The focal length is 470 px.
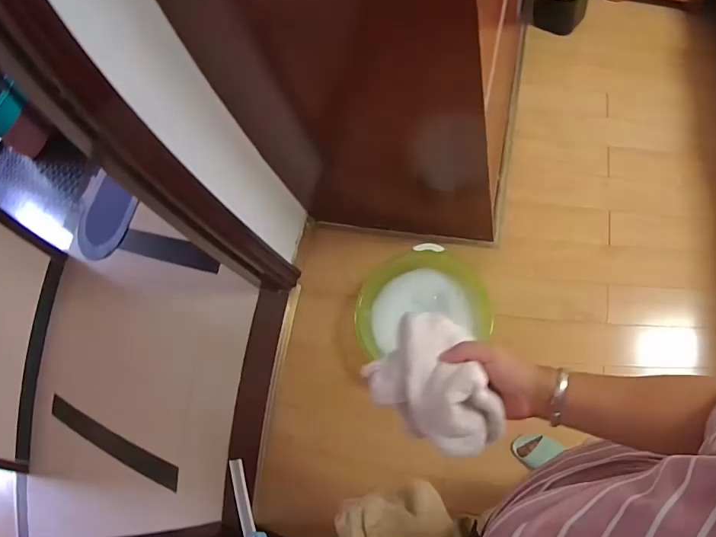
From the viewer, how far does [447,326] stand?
48.4 cm

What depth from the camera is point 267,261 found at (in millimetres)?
1293

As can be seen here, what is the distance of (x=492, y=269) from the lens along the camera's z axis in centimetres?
125.6

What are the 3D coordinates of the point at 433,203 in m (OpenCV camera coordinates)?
(0.213, -0.184, 1.310)

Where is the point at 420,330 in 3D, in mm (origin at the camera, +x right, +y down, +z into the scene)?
(64, 65, 493)

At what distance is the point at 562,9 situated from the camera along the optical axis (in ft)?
4.82

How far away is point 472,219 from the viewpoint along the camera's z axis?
129.3 cm

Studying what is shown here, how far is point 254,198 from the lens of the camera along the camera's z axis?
3.752 feet

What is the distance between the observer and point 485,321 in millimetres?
1214

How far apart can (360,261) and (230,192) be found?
476mm

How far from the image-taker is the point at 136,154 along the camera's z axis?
82.2cm

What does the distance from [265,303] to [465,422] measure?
1129 mm

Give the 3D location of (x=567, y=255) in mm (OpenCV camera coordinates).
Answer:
(586, -29, 1236)

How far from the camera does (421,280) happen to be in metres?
1.27
